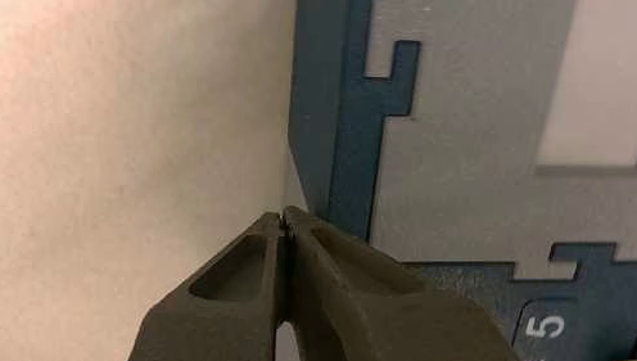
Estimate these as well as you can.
Which is farther away in this picture, the spot at pixel (12, 347) or the spot at pixel (149, 52)?
the spot at pixel (12, 347)
Find the distance between the spot at pixel (126, 195) and the camera. Report lengths in cm. A rough figure will do.
21 centimeters
Which is closest to the camera between the spot at pixel (41, 132) and the spot at pixel (109, 257)?
the spot at pixel (41, 132)
Compute the depth of the spot at pixel (177, 16) in camera coordinates. Report lengths in cm. A rough figure will do.
18 centimeters
Can you tell how far the spot at pixel (73, 123) is from the camera? Report lengths in cm. A rough figure will do.
20 centimeters
I need the actual distance from the spot at pixel (149, 52) to the spot at pixel (109, 257), not the on-screen one. Report lengths in cm. A rough figure will do.
9 centimeters
